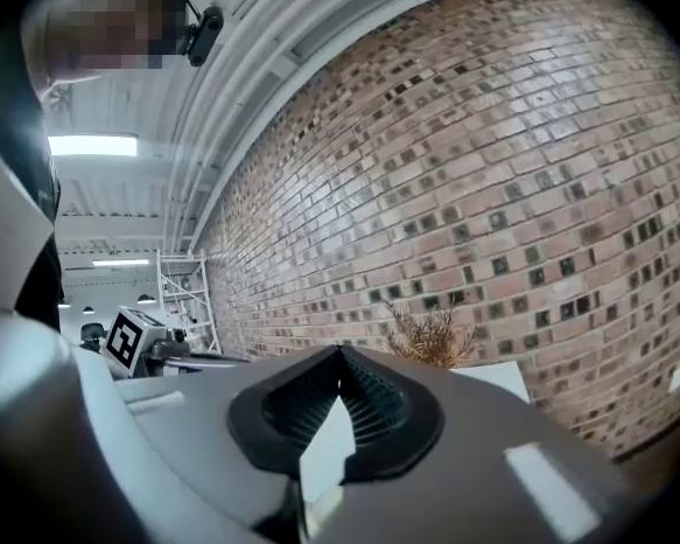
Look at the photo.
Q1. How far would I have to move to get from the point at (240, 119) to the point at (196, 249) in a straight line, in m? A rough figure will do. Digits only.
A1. 2.38

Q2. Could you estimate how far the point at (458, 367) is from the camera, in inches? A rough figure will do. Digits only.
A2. 18

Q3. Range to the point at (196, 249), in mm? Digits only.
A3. 2600

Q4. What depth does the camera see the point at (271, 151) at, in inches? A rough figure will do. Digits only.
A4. 39

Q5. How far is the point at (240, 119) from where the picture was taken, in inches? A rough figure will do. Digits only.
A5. 46

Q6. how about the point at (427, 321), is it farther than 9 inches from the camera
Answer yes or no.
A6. Yes.

